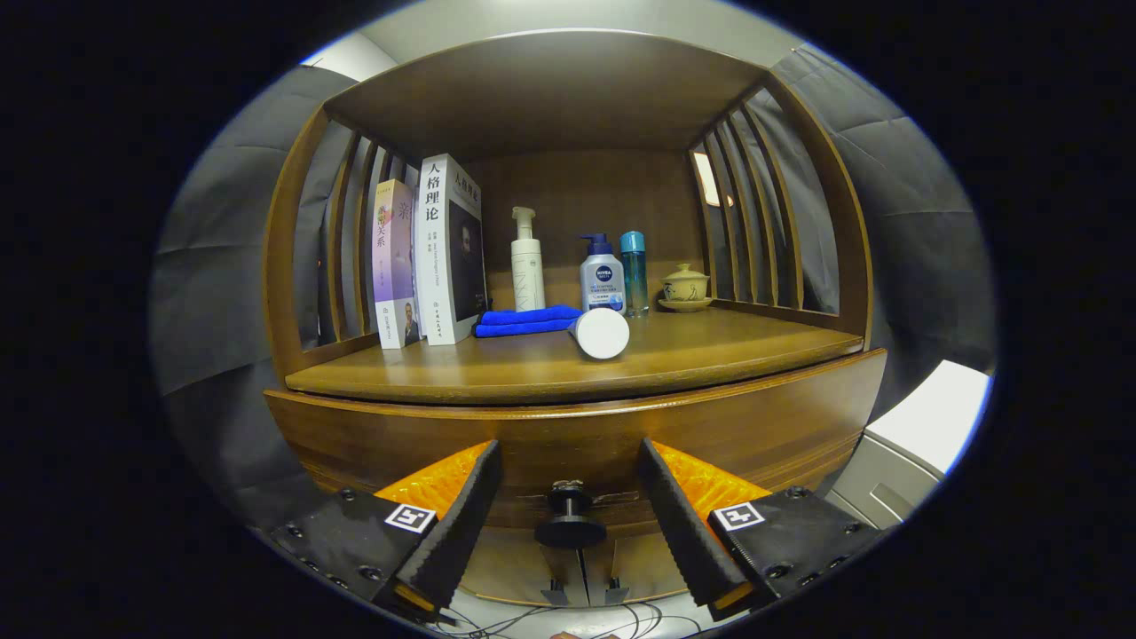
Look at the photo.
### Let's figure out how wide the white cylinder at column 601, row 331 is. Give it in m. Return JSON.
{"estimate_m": 0.04}

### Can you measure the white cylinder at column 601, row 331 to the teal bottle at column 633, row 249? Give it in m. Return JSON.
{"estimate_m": 0.24}

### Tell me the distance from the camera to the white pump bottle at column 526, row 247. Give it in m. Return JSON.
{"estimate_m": 0.39}

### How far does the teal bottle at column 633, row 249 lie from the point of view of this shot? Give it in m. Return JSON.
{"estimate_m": 0.39}

